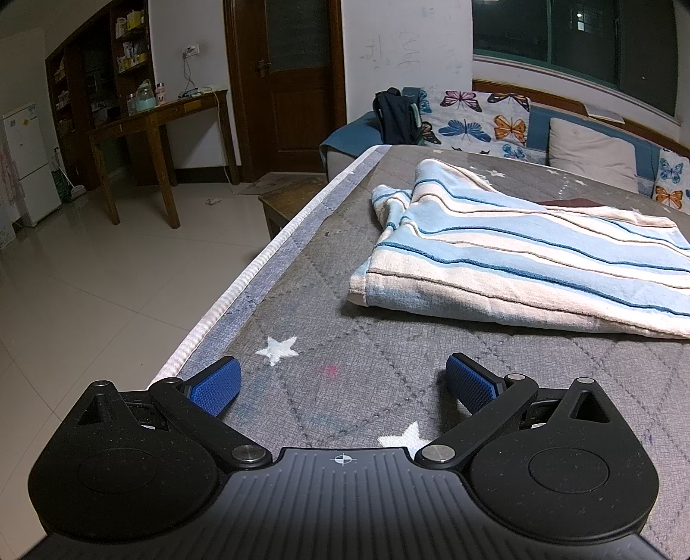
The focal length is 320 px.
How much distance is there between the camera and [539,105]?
1285 mm

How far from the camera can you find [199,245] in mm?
1588

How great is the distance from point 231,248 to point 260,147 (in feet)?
3.470

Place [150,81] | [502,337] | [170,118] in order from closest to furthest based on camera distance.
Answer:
[502,337]
[170,118]
[150,81]

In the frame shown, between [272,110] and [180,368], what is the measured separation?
2.426 meters

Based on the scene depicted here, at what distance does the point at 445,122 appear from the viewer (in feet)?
4.910

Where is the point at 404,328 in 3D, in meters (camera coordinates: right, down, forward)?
(0.037, 0.026, 0.194)

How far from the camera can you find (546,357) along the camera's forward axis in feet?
0.539

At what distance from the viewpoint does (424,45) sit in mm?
1419

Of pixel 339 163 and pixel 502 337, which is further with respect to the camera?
pixel 339 163

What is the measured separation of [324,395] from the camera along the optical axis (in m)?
0.160

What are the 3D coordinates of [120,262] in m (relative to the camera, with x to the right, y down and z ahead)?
(-1.254, -0.134, 1.509)

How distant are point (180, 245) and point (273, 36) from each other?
1606mm

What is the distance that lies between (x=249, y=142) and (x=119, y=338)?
1615 millimetres

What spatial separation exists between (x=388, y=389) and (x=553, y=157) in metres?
1.777

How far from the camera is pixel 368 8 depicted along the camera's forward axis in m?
1.365

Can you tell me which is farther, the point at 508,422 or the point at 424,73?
the point at 424,73

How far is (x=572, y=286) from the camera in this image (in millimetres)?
174

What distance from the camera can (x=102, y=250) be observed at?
1.642m

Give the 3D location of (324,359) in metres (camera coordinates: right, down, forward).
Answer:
(-0.011, 0.041, 0.179)

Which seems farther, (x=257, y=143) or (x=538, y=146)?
(x=257, y=143)

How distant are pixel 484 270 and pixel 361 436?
119 millimetres

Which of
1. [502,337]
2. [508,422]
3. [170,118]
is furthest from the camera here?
[170,118]
